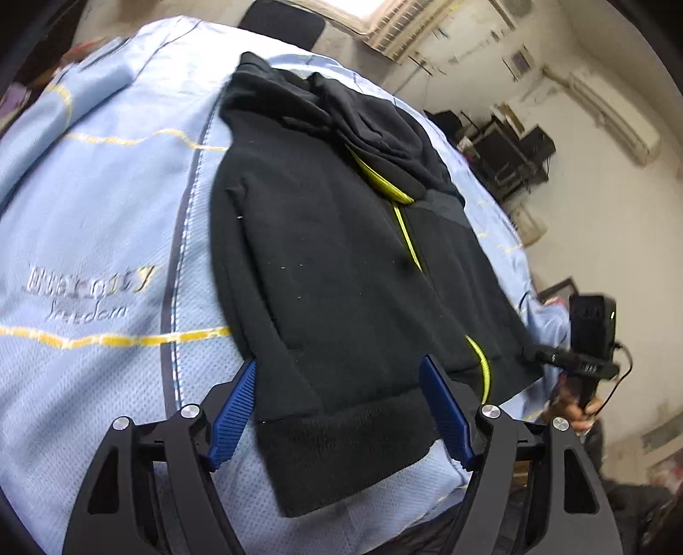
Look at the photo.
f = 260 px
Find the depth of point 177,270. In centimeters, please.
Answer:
The depth is 10.5 centimeters.
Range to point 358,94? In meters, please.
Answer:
0.320 meters.
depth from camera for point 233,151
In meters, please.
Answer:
Around 0.160 meters.
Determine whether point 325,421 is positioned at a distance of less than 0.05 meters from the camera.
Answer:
nope
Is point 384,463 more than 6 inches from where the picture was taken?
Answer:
nope
